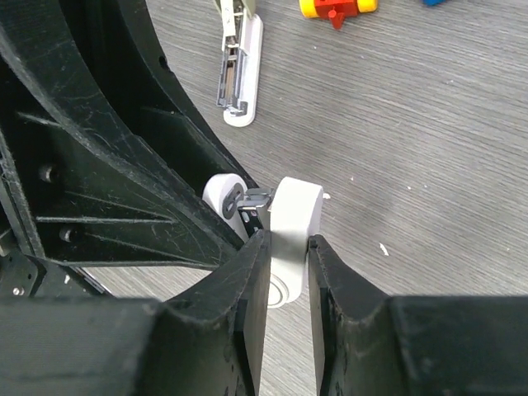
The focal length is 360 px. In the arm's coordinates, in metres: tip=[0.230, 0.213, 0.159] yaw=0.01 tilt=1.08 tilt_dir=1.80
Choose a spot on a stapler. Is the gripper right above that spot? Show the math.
Stapler: pixel (238, 78)
Spot straight below the gripper: (288, 239)
Offset right in the image ≈ -0.099 m
Offset up in the image ≈ 0.147 m
Image right, in the arm's axes = (cos(yaw), sin(yaw)) = (cos(0.01), sin(0.01)) = (1.000, 0.010)
Image up, in the arm's axes = (-sin(yaw), cos(yaw)) = (-0.010, 1.000)
Move = offset right · image right + offset up · image up = -0.099 · (1.000, 0.010) + 0.147 · (-0.010, 1.000) = (-0.100, 0.146) m
New position = tip + move = (0.230, 0.213) + (-0.100, 0.146) = (0.130, 0.359) m
Length of the move = √((-0.100)² + 0.146²) = 0.177 m
Lined up (within 0.02 m)? 0.177 ≥ 0.02, so no
